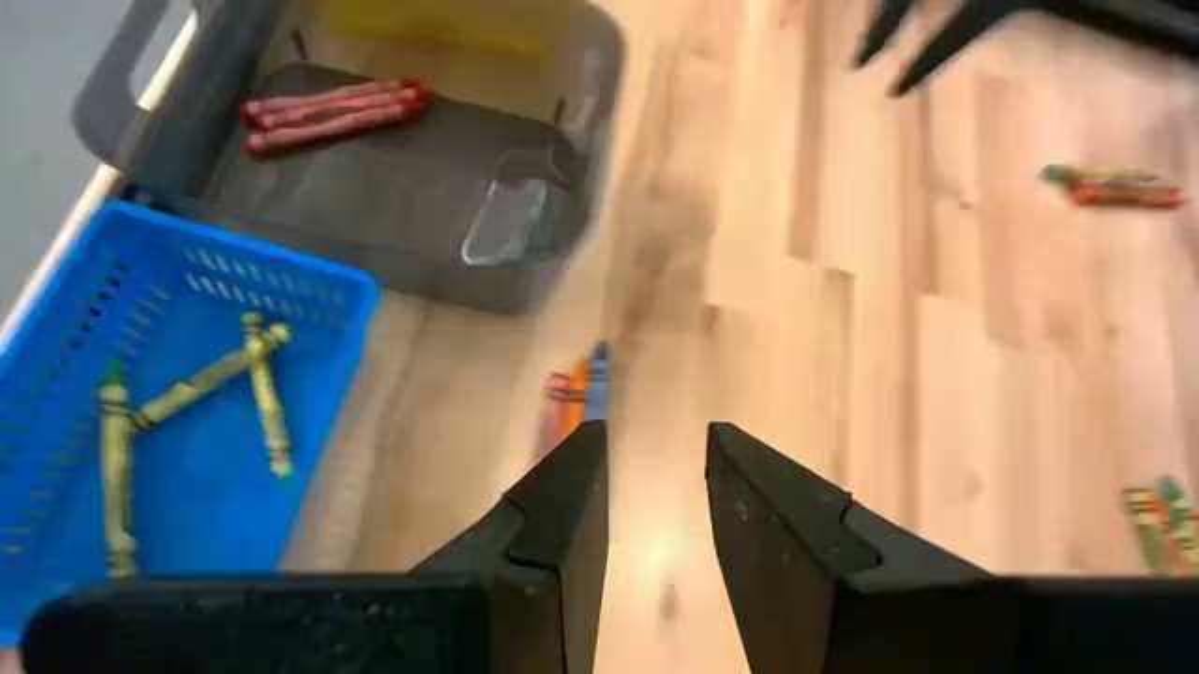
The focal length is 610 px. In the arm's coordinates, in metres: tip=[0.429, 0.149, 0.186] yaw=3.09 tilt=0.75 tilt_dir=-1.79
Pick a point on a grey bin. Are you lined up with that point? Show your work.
Grey bin: at (443, 203)
Spot straight below the gripper: (564, 536)
Gap right in the image: about -0.071 m
Gap up in the image: about 0.168 m
Image right, in the arm's axes = (cos(yaw), sin(yaw)) = (cos(3.09), sin(3.09)) = (-0.999, 0.052)
Image up, in the arm's axes = (-sin(yaw), cos(yaw)) = (-0.052, -0.999)
Move = gap right * image right + gap up * image up = -0.071 * (-0.999, 0.052) + 0.168 * (-0.052, -0.999) = (0.062, -0.172) m
New position = tip + move = (0.429, 0.149) + (0.062, -0.172) = (0.491, -0.023) m
Distance to move = sqrt(0.062^2 + (-0.172)^2) = 0.183 m
Lined up (within 0.02 m)? 0.183 >= 0.02, so no
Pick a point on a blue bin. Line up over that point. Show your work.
Blue bin: at (160, 279)
Spot straight below the gripper: (564, 536)
Gap right in the image: about -0.183 m
Gap up in the image: about 0.101 m
Image right, in the arm's axes = (cos(yaw), sin(yaw)) = (cos(3.09), sin(3.09)) = (-0.999, 0.052)
Image up, in the arm's axes = (-sin(yaw), cos(yaw)) = (-0.052, -0.999)
Move = gap right * image right + gap up * image up = -0.183 * (-0.999, 0.052) + 0.101 * (-0.052, -0.999) = (0.178, -0.110) m
New position = tip + move = (0.429, 0.149) + (0.178, -0.110) = (0.607, 0.039) m
Distance to move = sqrt(0.178^2 + (-0.110)^2) = 0.209 m
Lined up before the move (within 0.02 m)? 0.209 >= 0.02, so no
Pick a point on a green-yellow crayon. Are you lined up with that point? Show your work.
Green-yellow crayon: at (251, 321)
Spot straight below the gripper: (564, 536)
Gap right in the image: about -0.148 m
Gap up in the image: about 0.089 m
Image right, in the arm's axes = (cos(yaw), sin(yaw)) = (cos(3.09), sin(3.09)) = (-0.999, 0.052)
Image up, in the arm's axes = (-sin(yaw), cos(yaw)) = (-0.052, -0.999)
Move = gap right * image right + gap up * image up = -0.148 * (-0.999, 0.052) + 0.089 * (-0.052, -0.999) = (0.143, -0.097) m
New position = tip + move = (0.429, 0.149) + (0.143, -0.097) = (0.572, 0.052) m
Distance to move = sqrt(0.143^2 + (-0.097)^2) = 0.173 m
Lined up (within 0.02 m)? 0.173 >= 0.02, so no
